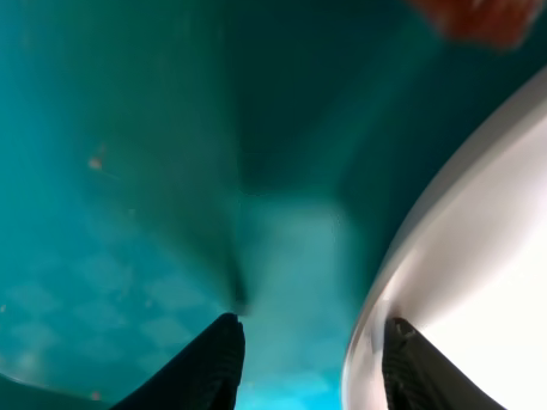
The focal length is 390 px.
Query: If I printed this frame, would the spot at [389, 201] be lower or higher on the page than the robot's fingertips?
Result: higher
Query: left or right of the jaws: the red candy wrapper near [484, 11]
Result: right
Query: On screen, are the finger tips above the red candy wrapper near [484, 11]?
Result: no
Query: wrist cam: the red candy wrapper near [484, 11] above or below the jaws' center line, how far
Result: 0.072 m up
